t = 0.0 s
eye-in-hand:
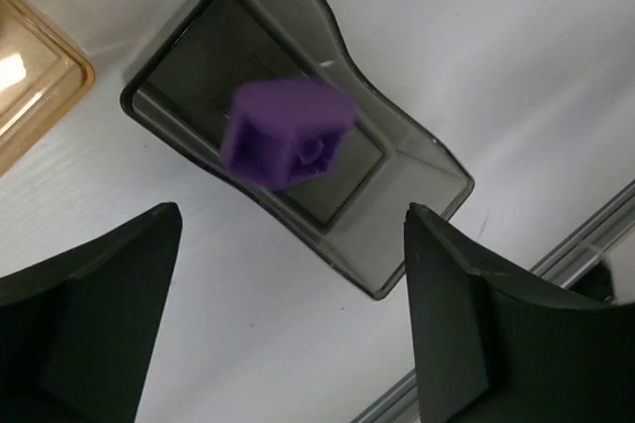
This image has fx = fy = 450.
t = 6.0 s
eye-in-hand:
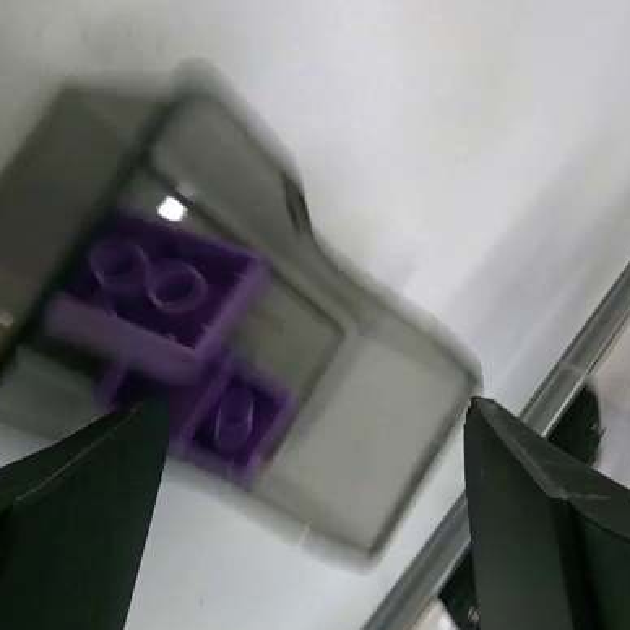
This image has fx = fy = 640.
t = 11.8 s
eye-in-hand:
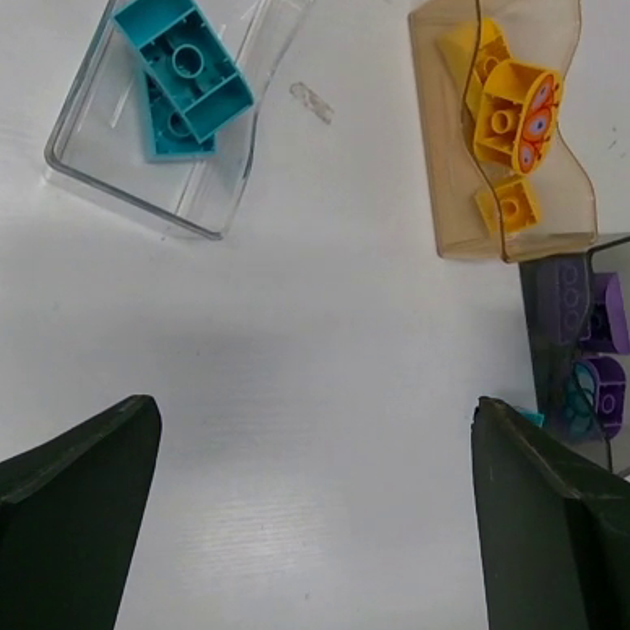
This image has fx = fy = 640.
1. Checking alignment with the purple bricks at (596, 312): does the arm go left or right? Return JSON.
{"estimate": "right"}
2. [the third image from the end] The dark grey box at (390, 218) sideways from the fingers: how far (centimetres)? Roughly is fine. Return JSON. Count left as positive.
{"left_cm": -7}
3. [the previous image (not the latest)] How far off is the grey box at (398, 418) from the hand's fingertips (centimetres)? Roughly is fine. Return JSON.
{"estimate_cm": 18}
